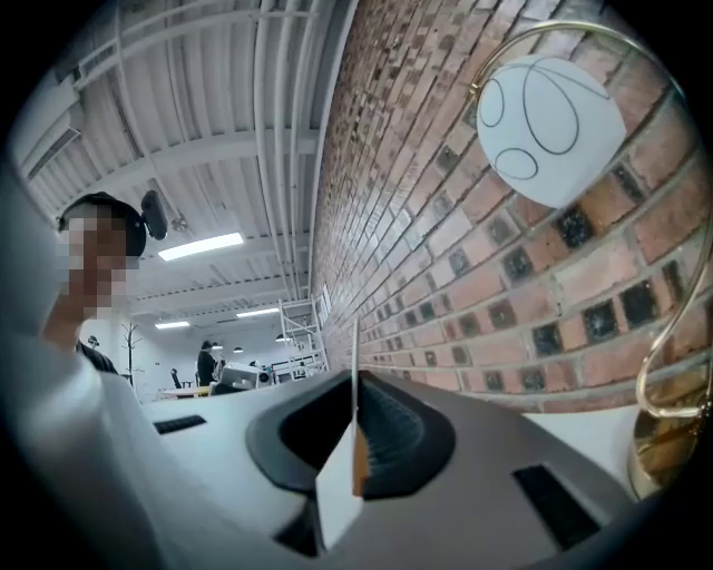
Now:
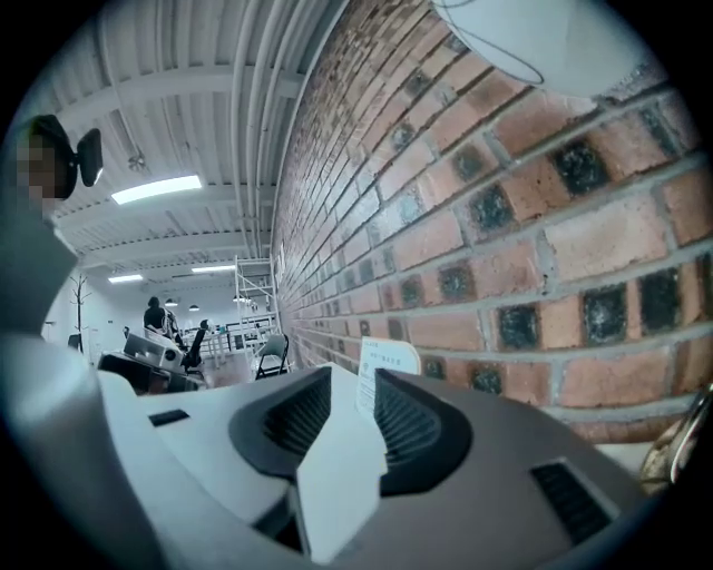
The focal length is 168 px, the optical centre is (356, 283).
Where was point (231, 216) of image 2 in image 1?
[269, 264]
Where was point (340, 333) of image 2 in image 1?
[404, 365]
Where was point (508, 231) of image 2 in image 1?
[531, 278]
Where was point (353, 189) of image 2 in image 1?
[403, 245]
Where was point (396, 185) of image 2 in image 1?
[444, 245]
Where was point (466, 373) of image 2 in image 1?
[518, 378]
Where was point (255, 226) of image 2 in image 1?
[294, 271]
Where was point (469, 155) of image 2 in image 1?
[499, 225]
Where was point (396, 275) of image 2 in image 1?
[454, 314]
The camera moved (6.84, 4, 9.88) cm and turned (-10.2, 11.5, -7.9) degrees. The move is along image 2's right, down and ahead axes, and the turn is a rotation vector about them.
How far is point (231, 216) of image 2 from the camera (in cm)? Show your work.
Match in image 1: (269, 264)
Lens distortion: too large to triangulate
Depth ≈ 272.9 cm
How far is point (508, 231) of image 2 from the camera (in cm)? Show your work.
Match in image 1: (531, 278)
Lens distortion: too large to triangulate
Depth ≈ 12.7 cm
